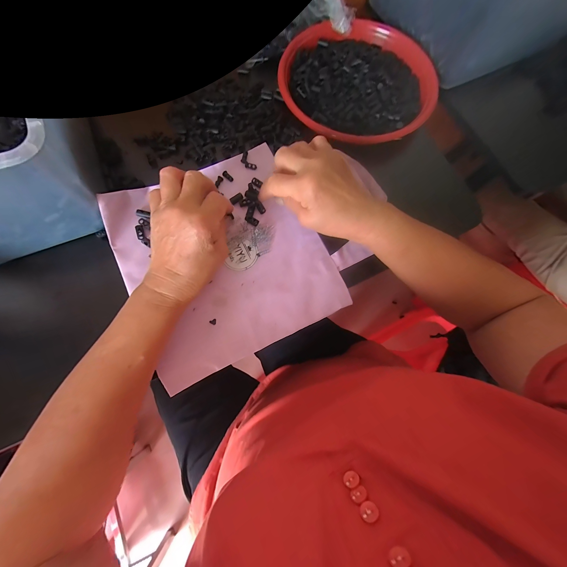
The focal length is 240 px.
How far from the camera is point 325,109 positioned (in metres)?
0.349

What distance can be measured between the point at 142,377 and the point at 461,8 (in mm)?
566

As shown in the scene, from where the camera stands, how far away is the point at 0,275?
1.095ft

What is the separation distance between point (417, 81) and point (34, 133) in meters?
0.493

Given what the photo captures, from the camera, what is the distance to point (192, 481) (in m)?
0.403

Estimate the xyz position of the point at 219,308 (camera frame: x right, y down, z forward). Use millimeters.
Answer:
(-78, 30, 295)

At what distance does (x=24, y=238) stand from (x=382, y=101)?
1.639 ft

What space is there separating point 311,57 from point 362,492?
0.546 metres

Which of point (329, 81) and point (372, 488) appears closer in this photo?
point (372, 488)

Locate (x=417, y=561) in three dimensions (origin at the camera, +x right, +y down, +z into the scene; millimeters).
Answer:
(74, 154, 133)

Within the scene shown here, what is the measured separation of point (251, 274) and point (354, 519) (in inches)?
9.46

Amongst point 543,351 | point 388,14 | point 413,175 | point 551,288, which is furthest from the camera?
point 551,288

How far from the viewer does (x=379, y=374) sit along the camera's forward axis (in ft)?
0.875

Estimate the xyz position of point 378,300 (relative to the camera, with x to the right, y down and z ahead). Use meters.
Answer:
(0.414, 0.073, 1.040)

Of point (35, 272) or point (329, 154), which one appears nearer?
point (329, 154)

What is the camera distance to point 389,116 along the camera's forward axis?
0.349m

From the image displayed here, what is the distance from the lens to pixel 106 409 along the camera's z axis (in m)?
0.193

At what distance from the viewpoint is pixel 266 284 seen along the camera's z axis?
0.299 metres

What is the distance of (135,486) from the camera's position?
892mm

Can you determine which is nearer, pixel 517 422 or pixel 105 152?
pixel 517 422

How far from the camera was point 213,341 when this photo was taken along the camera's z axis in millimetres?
284

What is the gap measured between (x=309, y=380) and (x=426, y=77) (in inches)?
19.27

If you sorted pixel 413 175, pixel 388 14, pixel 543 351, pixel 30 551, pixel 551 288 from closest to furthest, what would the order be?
pixel 30 551, pixel 543 351, pixel 413 175, pixel 388 14, pixel 551 288
